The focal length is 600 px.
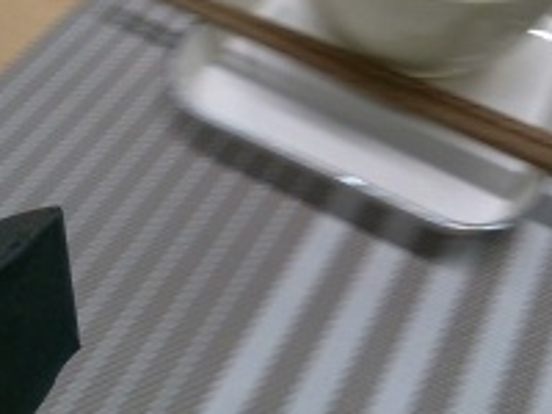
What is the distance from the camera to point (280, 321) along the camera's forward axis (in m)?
0.201

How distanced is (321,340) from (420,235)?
54 mm

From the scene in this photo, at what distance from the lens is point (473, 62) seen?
0.725 ft

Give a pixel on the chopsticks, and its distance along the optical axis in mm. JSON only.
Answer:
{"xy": [415, 95], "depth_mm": 222}

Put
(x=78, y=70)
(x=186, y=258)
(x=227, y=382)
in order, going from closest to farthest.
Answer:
(x=227, y=382)
(x=186, y=258)
(x=78, y=70)

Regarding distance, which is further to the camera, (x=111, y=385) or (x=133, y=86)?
(x=133, y=86)

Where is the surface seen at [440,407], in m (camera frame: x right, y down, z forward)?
(0.051, 0.062, 0.185)

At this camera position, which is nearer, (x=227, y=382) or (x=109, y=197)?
(x=227, y=382)

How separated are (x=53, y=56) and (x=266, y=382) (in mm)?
168

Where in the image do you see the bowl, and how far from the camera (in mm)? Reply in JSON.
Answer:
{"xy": [448, 23], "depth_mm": 194}

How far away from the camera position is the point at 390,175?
0.227 m

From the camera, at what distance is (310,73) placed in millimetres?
253

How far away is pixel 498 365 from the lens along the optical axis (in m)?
0.191

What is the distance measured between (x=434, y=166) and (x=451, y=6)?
0.213 feet

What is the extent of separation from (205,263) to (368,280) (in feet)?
0.187

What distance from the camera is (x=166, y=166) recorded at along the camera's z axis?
9.15 inches

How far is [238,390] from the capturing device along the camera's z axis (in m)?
0.189

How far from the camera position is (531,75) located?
0.252 m

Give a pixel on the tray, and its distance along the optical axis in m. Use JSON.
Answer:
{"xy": [387, 147], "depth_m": 0.234}

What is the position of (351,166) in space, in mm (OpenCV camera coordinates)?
(29, -15, 229)
